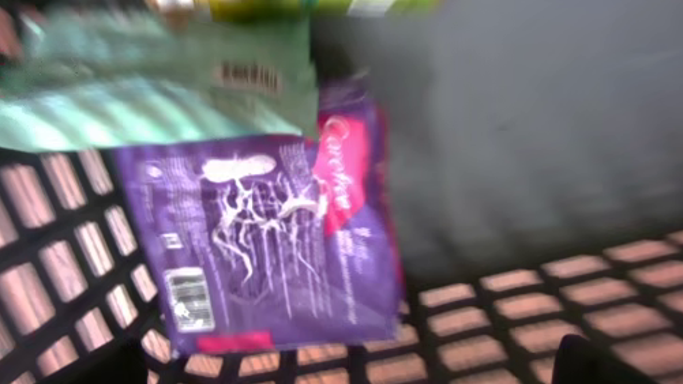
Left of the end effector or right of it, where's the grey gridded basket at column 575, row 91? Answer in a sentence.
Relative to my fingers, the grey gridded basket at column 575, row 91 is on my right.
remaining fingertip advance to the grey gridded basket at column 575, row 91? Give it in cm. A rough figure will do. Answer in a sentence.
In the pointing direction, the distance still to close between the jaws and the grey gridded basket at column 575, row 91 is 17 centimetres.
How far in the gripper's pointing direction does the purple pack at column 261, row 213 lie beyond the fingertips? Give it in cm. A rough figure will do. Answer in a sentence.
For the fingertips to be even with the purple pack at column 261, row 213, the arm must advance 10 centimetres.
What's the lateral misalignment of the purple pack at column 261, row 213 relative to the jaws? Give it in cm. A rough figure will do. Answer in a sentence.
Measured sideways from the fingers, the position of the purple pack at column 261, row 213 is 3 centimetres left.
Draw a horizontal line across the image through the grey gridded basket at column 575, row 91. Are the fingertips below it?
Yes.
